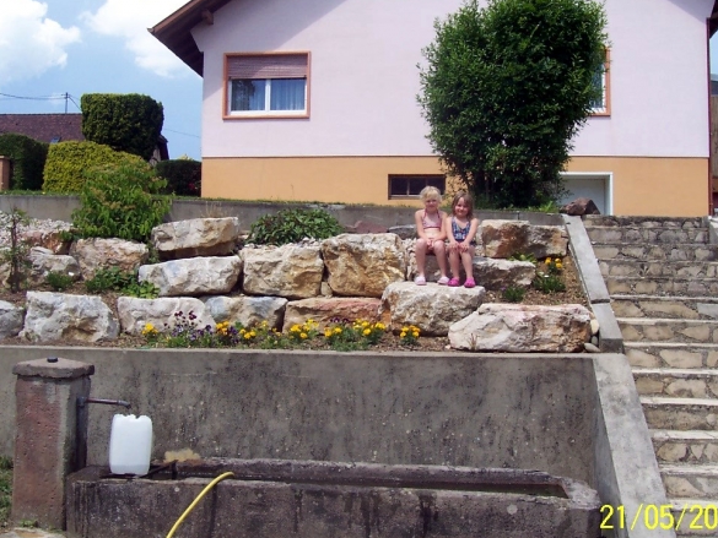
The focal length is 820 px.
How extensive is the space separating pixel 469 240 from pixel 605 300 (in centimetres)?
129

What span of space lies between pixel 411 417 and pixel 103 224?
13.6 feet

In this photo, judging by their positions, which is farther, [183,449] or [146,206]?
[146,206]

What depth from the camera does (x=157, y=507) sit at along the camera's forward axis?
4982 mm

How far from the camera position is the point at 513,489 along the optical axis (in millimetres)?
5350

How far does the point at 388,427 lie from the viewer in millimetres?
6102

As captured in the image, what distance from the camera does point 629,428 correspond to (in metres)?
5.44

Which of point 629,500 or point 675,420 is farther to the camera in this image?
point 675,420

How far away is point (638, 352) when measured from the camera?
6616 mm

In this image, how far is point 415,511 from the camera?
4.80m

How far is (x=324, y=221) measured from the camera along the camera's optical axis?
854 centimetres

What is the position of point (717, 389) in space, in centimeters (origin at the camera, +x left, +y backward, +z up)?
(-275, -629, -92)

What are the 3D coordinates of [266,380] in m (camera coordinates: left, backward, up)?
(0.70, -6.21, -0.85)

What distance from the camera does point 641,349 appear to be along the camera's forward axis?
21.7 ft

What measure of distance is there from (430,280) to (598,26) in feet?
17.8

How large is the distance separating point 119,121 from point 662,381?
40.2ft

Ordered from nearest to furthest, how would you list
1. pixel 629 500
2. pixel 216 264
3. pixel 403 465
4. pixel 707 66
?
pixel 629 500 → pixel 403 465 → pixel 216 264 → pixel 707 66

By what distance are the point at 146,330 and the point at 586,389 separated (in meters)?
3.65

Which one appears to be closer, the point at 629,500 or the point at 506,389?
the point at 629,500

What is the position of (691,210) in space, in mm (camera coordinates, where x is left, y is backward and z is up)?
(-6108, -15060, 1082)

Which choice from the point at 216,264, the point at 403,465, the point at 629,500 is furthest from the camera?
the point at 216,264

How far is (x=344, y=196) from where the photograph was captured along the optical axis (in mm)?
15299

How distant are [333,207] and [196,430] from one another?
3414mm
